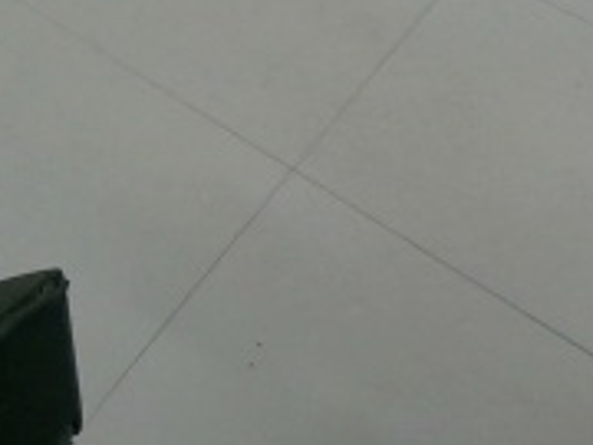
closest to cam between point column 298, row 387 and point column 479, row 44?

Point column 298, row 387

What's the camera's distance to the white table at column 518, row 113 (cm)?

Roughly 20.7 centimetres

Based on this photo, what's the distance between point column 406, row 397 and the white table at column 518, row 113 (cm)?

Roughly 9.0 centimetres

